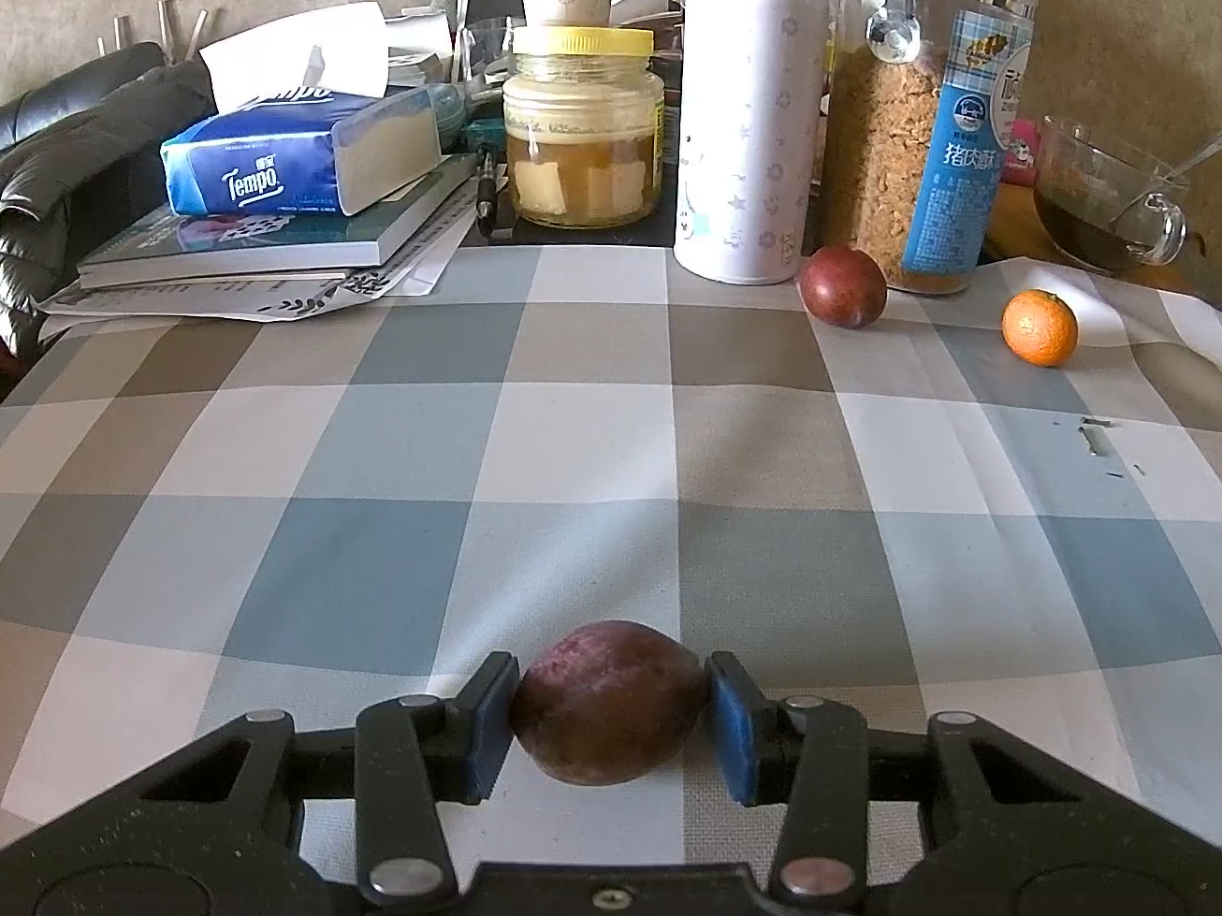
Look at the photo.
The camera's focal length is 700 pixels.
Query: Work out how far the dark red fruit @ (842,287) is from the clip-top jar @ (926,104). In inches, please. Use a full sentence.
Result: Going straight from the dark red fruit @ (842,287) to the clip-top jar @ (926,104) covers 3.9 inches.
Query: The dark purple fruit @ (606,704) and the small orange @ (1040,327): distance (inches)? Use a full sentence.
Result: Measured in 3D, the distance from the dark purple fruit @ (606,704) to the small orange is 10.5 inches.
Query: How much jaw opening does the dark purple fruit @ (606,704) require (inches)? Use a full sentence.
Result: The real width of the dark purple fruit @ (606,704) is roughly 1.3 inches.
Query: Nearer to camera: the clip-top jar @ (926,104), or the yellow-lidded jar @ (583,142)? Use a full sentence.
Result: For the clip-top jar @ (926,104) versus the yellow-lidded jar @ (583,142), closer to the camera is the clip-top jar.
